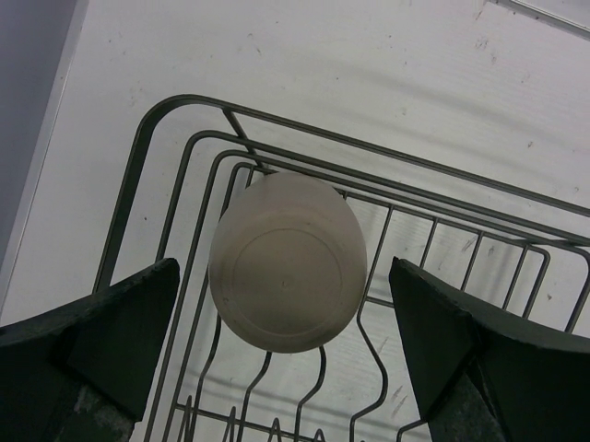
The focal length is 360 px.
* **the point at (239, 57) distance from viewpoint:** 23.6 cm
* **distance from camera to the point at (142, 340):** 11.5 cm
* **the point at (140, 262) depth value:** 25.6 cm
